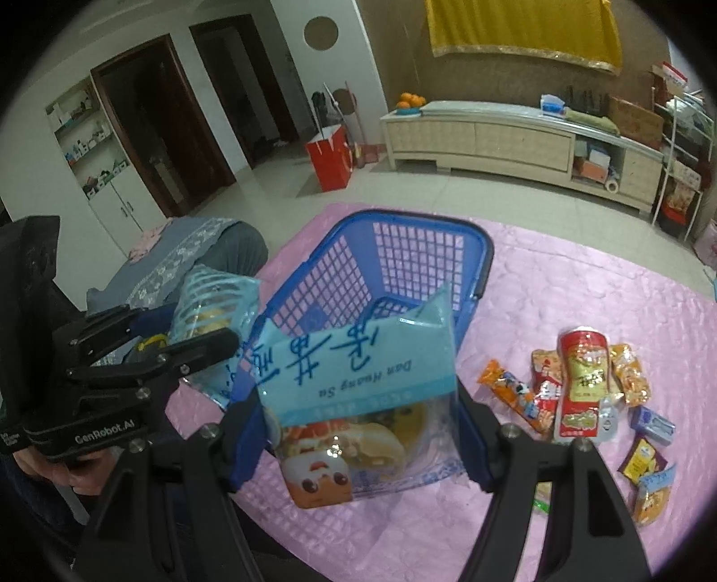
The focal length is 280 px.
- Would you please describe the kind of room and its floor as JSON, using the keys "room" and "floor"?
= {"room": "home interior, like a living room", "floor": "pale, shiny tiles"}
- Now find how far the surface at (259, 511) is from the light-blue pastry bag @ (359, 381). Answer in centimeters. A rough figure will do. Number only.
= 28
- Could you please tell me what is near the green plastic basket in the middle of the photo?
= The plastic basket is actually blue rather than green, and packaged snacks are near it.
- Find the distance between the pink quilted cloth @ (583, 287) and the camera. Answer in centimeters. A rough figure will do. Number only.
= 31
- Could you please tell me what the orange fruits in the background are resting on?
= The orange fruits are at the left end of the top of the long, low cabinet.
